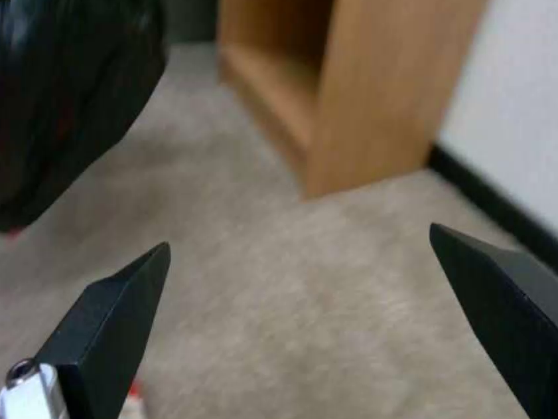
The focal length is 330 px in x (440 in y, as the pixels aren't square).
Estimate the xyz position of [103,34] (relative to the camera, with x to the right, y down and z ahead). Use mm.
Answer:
(-122, -91, 224)

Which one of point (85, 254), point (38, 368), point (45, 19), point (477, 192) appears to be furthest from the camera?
point (477, 192)

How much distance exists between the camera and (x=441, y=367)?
1.231 feet

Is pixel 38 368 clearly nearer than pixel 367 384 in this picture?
Yes

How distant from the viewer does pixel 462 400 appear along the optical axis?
354 millimetres

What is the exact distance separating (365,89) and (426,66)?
128 millimetres

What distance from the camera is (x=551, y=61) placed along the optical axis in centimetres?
49.5

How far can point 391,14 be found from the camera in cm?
45.7

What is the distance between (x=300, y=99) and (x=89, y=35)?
0.451 m

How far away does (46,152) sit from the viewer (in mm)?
227

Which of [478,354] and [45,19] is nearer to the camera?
[45,19]

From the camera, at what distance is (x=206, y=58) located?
86.3 cm

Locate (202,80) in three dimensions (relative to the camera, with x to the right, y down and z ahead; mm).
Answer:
(-181, -229, 765)

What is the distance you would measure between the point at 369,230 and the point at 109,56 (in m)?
0.402

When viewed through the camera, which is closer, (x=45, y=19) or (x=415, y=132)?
(x=45, y=19)

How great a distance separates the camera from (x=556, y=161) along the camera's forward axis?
0.507 metres

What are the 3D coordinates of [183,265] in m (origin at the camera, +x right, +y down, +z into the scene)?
(-0.118, 0.052, 0.403)

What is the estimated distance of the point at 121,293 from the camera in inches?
3.60

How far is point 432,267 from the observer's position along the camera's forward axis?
0.487 meters

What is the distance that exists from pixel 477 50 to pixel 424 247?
29.3cm

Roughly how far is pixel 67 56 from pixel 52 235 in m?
0.254

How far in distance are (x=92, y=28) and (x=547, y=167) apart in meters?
0.627

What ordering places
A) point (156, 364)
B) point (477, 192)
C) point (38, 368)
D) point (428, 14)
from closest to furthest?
point (38, 368), point (156, 364), point (428, 14), point (477, 192)
